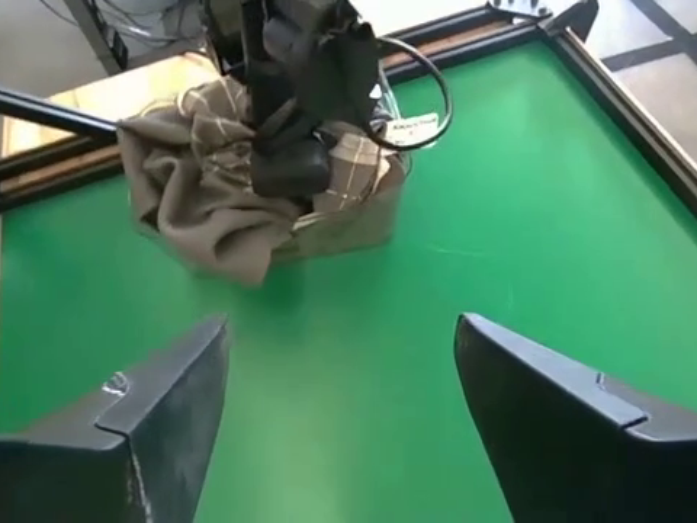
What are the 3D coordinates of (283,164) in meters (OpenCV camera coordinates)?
(-0.052, -0.077, 0.375)

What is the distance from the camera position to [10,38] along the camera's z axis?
6.779 ft

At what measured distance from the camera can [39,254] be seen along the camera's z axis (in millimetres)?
534

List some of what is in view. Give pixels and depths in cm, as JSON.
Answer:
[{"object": "white tag", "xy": [417, 130], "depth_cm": 39.2}, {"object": "baskets", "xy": [357, 227], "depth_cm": 45.6}]

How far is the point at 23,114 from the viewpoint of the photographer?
1.547ft

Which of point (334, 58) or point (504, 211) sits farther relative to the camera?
point (504, 211)

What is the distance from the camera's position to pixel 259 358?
0.454 meters

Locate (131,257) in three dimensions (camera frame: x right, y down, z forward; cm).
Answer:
(-24.9, -0.4, 52.2)

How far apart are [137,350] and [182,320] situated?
2.14 inches

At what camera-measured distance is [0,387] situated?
45.7cm

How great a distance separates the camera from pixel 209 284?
498 mm

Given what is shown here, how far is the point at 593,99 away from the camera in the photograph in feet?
1.901

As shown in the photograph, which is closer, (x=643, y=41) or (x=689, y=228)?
(x=689, y=228)

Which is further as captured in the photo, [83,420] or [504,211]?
[504,211]

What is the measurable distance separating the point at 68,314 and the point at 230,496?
26.8cm

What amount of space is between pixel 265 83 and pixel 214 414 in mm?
321

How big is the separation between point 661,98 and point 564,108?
1.480m

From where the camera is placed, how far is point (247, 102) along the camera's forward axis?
1.286 ft
